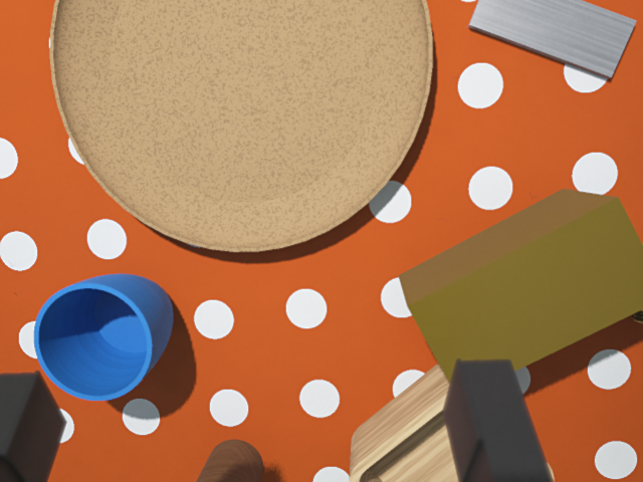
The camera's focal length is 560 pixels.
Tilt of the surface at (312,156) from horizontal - 0°
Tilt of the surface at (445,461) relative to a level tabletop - 0°
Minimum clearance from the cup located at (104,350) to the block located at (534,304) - 9.7 cm
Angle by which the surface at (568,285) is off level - 0°
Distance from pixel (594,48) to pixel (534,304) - 10.9 cm
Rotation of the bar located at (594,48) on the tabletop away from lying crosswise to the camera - 20°
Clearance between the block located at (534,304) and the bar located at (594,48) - 4.7 cm
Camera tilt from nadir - 9°
